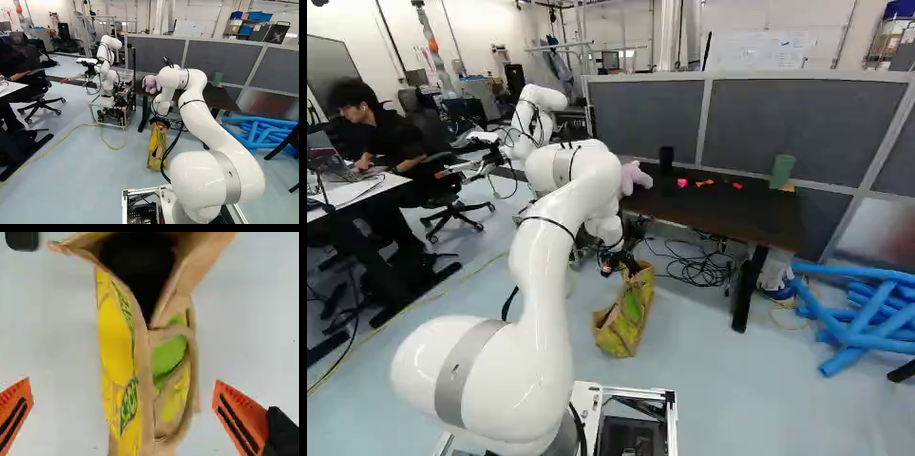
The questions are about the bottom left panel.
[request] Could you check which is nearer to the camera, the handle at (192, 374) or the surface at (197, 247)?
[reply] the surface at (197, 247)
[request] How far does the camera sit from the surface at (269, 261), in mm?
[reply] 517 mm
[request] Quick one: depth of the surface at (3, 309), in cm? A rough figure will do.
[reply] 51 cm
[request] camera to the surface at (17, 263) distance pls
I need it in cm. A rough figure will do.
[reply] 49 cm
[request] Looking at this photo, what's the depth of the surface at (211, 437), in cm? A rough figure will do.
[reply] 58 cm
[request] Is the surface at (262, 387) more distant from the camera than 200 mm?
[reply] yes
